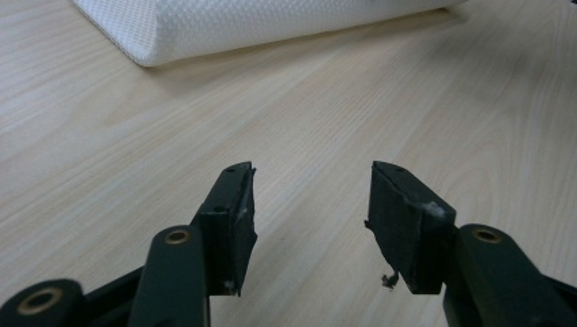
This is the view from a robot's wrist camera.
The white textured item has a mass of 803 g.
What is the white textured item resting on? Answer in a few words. A light wood-grain surface
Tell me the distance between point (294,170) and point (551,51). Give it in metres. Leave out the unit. 0.312
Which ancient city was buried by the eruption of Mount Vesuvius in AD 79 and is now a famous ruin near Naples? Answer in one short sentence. Pompeii was buried by the eruption of Mount Vesuvius.
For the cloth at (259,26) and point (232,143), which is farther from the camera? cloth at (259,26)
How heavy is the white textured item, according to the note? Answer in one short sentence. The white textured item has a mass of 803 g.
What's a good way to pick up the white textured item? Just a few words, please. Pinch its raised edge
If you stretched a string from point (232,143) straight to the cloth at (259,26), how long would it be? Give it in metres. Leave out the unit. 0.086
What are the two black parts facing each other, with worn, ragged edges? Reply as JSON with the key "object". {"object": "gripper fingers"}
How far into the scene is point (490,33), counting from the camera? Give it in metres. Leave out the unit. 0.292
